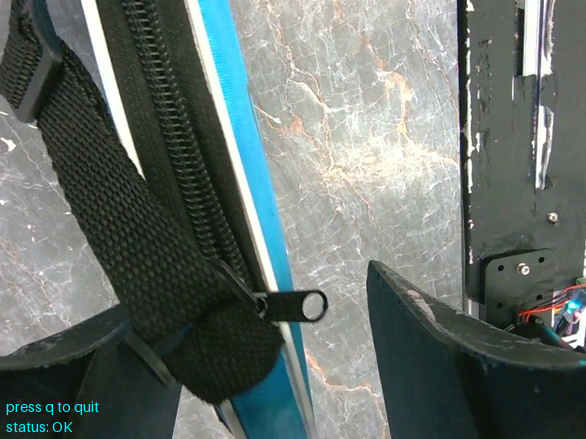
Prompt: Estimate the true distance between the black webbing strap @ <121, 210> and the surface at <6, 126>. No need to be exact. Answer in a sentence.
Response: In the real scene, the black webbing strap @ <121, 210> and the surface at <6, 126> are separated by 10 inches, point to point.

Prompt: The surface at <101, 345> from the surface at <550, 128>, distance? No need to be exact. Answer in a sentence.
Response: The distance separating the surface at <101, 345> and the surface at <550, 128> is roughly 15 inches.

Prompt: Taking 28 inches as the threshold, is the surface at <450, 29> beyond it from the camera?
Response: no

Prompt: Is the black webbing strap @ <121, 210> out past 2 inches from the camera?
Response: yes

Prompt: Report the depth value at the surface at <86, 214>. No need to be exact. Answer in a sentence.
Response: The depth of the surface at <86, 214> is 4 inches.

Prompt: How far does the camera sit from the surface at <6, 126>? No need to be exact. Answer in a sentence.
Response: The surface at <6, 126> is at a depth of 11 inches.

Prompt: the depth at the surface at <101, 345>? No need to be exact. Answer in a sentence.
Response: Seen from the camera, the surface at <101, 345> lies at a depth of 3 inches.

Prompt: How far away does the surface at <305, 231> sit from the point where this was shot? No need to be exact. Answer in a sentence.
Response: The scene depth at the surface at <305, 231> is 13 inches.

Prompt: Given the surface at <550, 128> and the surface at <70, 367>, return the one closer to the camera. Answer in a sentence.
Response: Of the surface at <550, 128> and the surface at <70, 367>, the camera is closer to the surface at <70, 367>.

